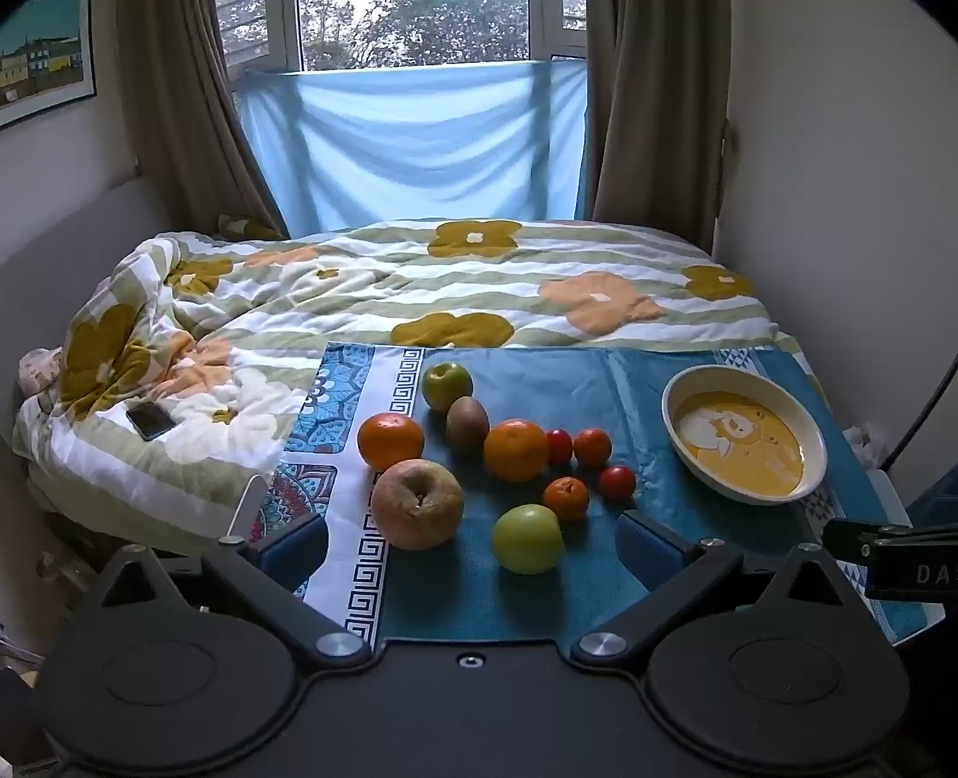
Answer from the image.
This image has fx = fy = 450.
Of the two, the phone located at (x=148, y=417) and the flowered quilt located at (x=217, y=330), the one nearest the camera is the phone.
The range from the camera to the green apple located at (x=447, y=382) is 17.8 inches.
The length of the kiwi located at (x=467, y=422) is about 2.2 inches.
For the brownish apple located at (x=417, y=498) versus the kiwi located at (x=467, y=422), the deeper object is the kiwi.
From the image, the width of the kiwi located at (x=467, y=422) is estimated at 1.6 inches.
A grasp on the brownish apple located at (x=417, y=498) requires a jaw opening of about 2.8 inches.
